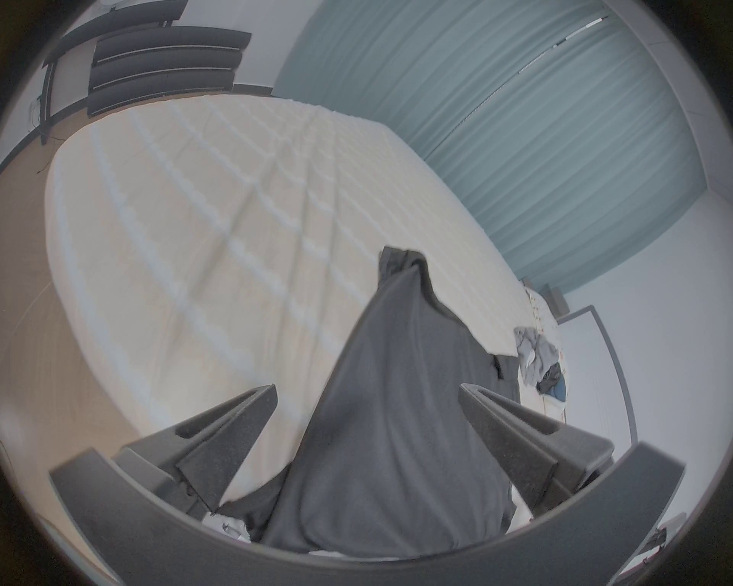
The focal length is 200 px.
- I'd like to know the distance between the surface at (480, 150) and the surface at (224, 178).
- ~1544 millimetres
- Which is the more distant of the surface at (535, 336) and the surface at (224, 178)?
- the surface at (535, 336)
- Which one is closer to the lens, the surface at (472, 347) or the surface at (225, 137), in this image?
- the surface at (225, 137)
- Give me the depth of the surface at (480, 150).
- ~1060 millimetres
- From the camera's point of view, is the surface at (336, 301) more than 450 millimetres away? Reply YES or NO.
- NO
